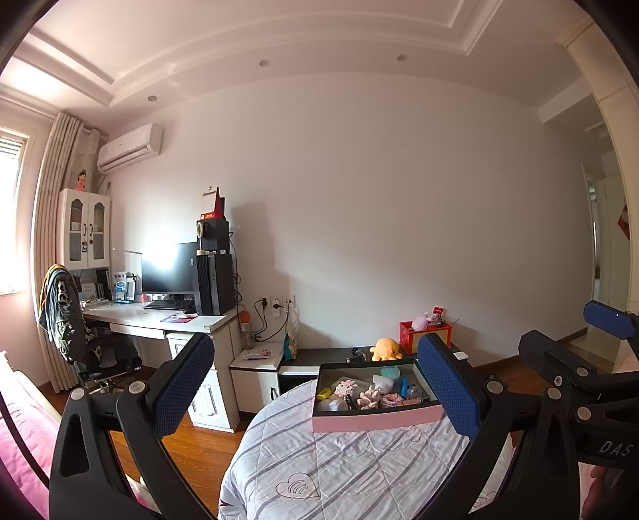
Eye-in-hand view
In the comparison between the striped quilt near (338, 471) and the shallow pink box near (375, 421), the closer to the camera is the striped quilt.
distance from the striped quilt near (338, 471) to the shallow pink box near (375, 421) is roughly 0.14 m
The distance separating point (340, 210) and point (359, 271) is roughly 0.44 m.
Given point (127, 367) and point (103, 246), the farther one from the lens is point (103, 246).
